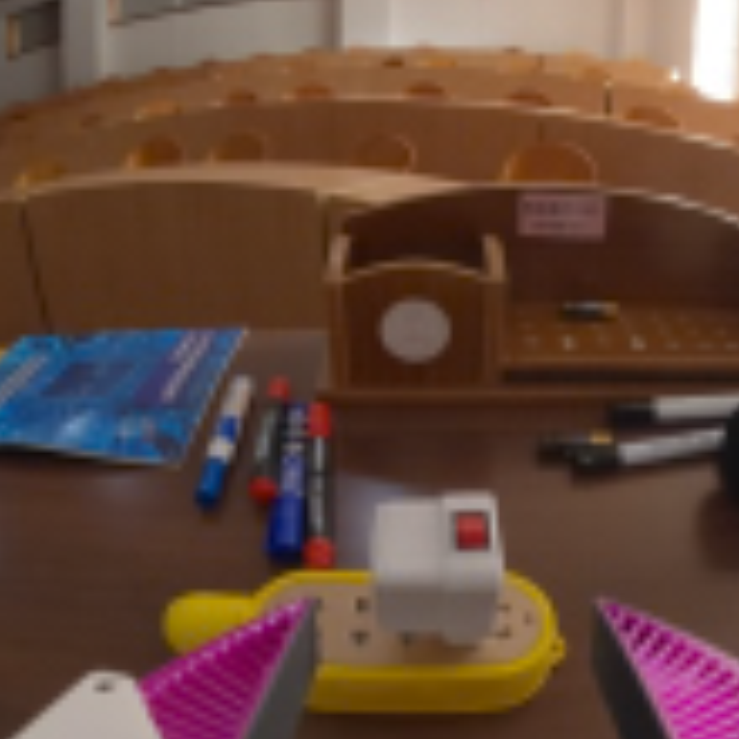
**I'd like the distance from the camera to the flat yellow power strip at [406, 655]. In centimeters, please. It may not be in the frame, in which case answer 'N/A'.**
22.4

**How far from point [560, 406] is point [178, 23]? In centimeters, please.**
748.1

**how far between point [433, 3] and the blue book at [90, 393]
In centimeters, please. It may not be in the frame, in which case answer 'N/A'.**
682.4

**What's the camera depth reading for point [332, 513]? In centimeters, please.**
34.7

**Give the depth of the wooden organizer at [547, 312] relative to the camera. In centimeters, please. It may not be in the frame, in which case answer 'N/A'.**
48.5

